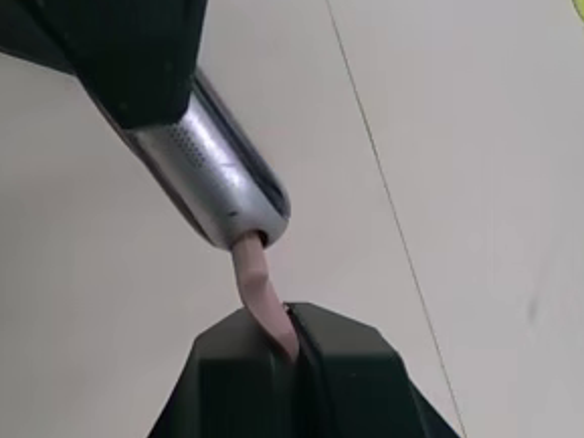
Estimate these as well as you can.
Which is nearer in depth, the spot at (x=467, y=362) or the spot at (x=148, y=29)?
spot at (x=148, y=29)
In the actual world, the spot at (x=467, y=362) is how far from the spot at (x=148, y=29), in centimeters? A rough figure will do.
26
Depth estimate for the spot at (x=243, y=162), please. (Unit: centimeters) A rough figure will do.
9
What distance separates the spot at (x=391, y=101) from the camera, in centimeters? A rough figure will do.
30
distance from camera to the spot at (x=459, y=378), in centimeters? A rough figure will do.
30
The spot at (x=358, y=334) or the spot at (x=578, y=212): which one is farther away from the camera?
spot at (x=578, y=212)
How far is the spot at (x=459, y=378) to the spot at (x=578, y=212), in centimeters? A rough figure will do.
14
